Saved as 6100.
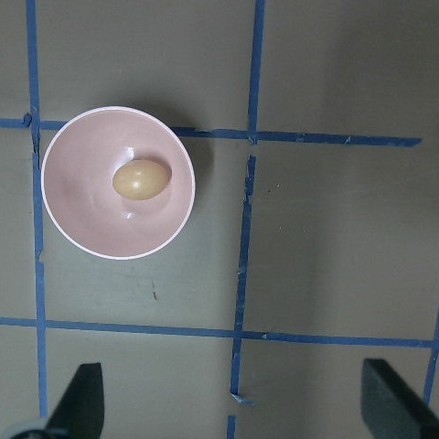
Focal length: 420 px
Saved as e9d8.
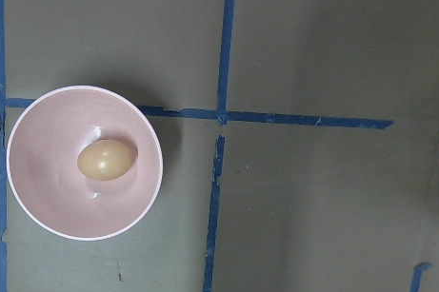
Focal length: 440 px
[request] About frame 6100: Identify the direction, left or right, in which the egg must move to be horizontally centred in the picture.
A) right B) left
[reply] A)
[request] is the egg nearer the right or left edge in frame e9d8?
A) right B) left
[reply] B)
